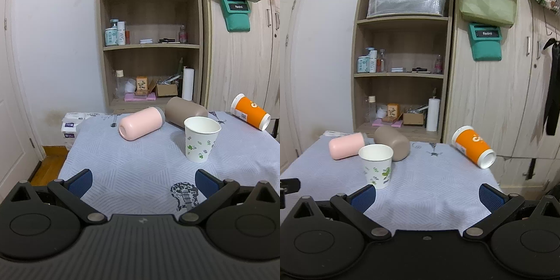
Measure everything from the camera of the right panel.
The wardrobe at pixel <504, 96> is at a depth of 65 cm.
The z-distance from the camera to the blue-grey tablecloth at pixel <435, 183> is 36 cm.
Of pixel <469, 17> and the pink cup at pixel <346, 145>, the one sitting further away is pixel <469, 17>.
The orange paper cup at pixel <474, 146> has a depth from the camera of 44 cm.
